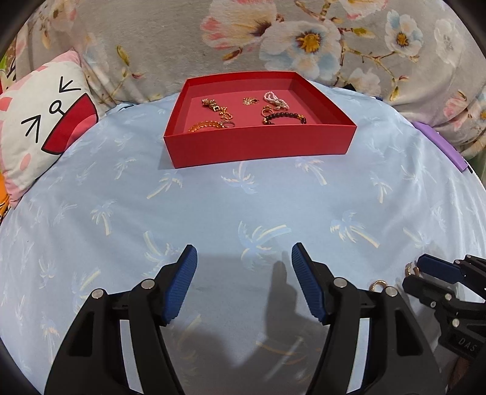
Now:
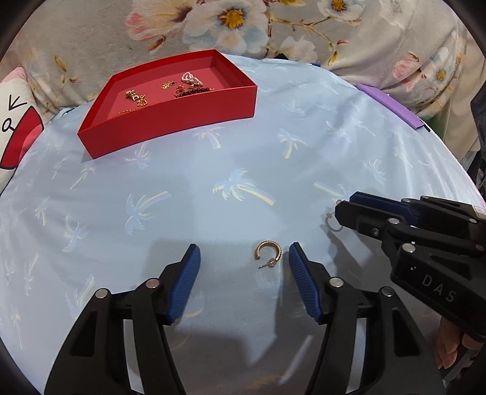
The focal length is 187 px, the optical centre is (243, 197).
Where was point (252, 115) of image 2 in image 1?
[345, 153]
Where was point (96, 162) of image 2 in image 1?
[181, 173]
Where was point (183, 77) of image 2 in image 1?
[265, 96]
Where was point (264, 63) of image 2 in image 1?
[339, 93]
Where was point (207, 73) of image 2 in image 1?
[288, 95]
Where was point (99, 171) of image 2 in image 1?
[188, 185]
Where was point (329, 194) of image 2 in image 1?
[413, 239]
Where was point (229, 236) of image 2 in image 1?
[350, 276]
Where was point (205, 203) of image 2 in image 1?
[326, 242]
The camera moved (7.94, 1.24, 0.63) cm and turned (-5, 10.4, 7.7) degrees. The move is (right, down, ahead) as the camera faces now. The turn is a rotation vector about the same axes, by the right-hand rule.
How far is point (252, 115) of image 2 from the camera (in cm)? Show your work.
In image 1: (345, 153)
Lens distortion: too large to triangulate
Estimated depth: about 24.6 cm
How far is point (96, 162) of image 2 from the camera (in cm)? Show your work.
In image 1: (181, 173)
Lens distortion: too large to triangulate
Estimated depth: about 18.8 cm
